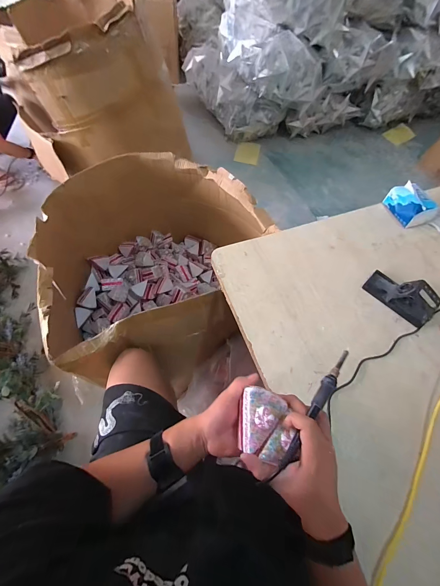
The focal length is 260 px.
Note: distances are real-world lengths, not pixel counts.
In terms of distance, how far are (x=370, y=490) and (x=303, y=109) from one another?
2327mm

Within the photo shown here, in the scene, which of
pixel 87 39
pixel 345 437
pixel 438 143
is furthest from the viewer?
pixel 438 143

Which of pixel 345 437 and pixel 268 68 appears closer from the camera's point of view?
pixel 345 437

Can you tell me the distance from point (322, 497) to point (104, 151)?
5.069 feet

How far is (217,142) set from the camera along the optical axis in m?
2.264

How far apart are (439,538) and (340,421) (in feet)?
0.744

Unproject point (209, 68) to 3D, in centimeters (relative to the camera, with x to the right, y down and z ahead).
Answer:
(-8.6, -180.6, 212.0)

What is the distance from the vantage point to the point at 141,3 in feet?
3.532

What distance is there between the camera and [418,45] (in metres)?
1.907

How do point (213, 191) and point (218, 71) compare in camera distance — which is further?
point (218, 71)

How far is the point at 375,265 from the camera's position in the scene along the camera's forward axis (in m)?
0.729

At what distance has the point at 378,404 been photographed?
566 millimetres

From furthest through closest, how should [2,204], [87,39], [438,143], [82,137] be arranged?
1. [438,143]
2. [2,204]
3. [82,137]
4. [87,39]

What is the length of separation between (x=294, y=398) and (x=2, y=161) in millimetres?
2193

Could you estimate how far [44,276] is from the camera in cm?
77.7

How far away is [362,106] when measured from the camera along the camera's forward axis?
2.223 metres

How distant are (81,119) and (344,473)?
1.555 m

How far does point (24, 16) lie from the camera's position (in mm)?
1312

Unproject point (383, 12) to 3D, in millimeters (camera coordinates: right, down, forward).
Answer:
(1083, -1857, 1750)

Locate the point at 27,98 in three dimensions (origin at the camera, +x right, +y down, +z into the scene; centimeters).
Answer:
(-124.1, -125.8, 170.5)

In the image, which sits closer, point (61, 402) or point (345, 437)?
point (345, 437)

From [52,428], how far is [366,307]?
4.117 ft

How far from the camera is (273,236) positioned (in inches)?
31.28
